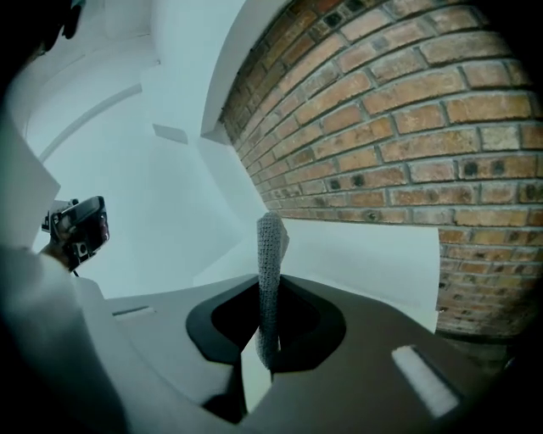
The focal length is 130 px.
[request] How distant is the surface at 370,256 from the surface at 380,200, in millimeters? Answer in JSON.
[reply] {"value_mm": 157}
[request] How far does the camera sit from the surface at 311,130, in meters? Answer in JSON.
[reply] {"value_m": 0.335}
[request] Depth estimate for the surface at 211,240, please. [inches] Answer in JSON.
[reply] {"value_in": 27.0}
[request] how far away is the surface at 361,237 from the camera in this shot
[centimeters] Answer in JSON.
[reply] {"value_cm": 33.5}
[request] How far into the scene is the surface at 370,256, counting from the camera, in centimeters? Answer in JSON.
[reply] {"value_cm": 26.9}
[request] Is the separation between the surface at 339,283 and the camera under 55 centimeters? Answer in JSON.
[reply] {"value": true}
